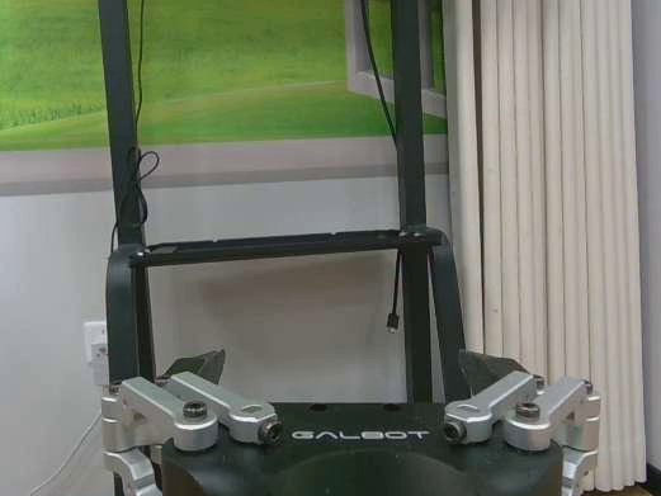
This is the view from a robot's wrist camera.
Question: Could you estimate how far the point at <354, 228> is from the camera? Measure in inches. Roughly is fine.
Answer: 41 inches

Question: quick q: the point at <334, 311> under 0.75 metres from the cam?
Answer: No

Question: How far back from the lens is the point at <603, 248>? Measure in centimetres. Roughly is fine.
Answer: 99 centimetres

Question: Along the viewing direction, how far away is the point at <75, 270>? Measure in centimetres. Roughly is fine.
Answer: 96 centimetres

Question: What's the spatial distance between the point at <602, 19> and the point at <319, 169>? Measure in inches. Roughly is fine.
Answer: 24 inches

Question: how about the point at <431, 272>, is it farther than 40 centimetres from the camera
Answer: Yes

